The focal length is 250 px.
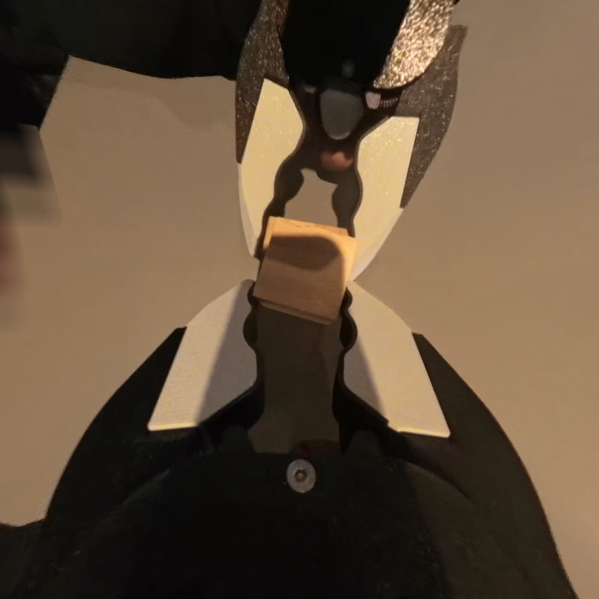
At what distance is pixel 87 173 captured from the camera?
0.693ft

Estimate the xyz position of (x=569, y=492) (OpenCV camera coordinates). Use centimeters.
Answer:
(19.3, 13.8, 18.0)

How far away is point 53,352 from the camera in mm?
192

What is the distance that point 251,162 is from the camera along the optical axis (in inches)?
5.49

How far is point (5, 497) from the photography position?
17.7 centimetres

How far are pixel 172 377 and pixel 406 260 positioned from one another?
0.189 metres

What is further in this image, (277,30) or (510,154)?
(510,154)

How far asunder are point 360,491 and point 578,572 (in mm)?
268

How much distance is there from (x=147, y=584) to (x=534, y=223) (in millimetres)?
297

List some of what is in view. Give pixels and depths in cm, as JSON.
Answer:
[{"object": "smaller wooden cube", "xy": [301, 279], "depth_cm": 11.1}]

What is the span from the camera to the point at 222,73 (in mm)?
222

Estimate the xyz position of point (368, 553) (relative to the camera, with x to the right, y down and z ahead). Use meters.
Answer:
(0.011, 0.040, 0.040)

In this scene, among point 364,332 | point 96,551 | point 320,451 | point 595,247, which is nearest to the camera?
point 96,551

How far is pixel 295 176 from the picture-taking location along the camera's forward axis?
21.4 centimetres

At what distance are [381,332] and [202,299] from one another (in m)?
0.153

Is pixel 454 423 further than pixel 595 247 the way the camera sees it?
No

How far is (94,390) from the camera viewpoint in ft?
0.618

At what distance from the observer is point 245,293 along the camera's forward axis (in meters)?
0.110
